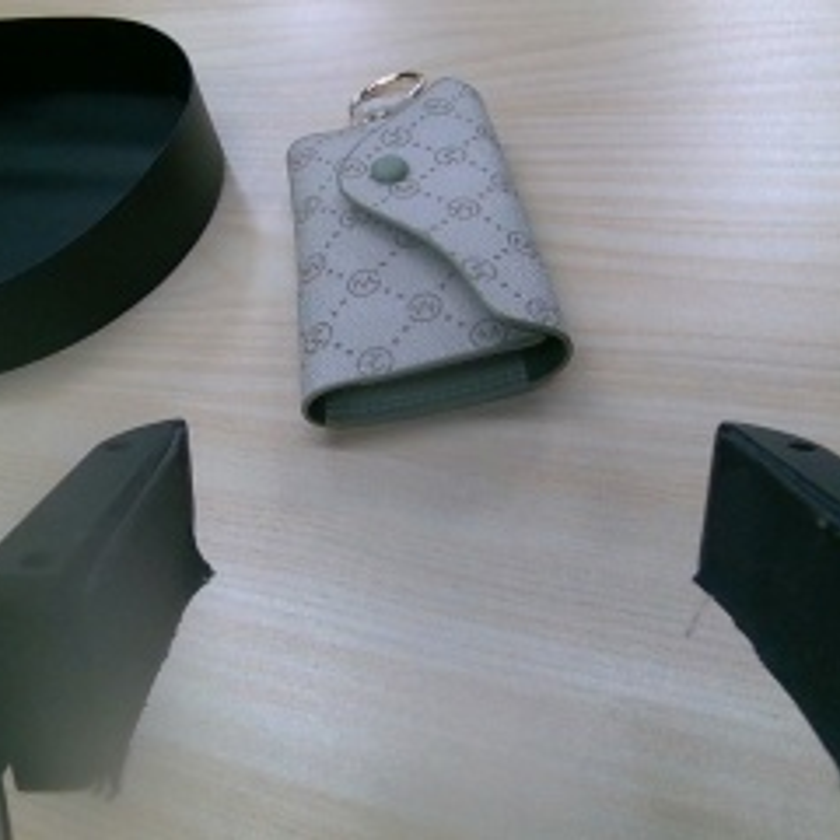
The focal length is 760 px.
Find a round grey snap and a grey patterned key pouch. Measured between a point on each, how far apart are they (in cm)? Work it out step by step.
Round grey snap: pixel (390, 166), depth ~ 20.4 cm
Grey patterned key pouch: pixel (428, 316), depth ~ 18.0 cm
Offset in the image plane ~ 4.4 cm
Depth offset = 20.4 - 18.0 = 2.4 cm
Distance = sqrt(offset in the image plane**2 + depth offset**2) = sqrt(4.4**2 + 2.4**2) = 5.0 cm
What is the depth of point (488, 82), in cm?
26.7
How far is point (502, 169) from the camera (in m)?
0.205
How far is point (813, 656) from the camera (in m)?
0.080
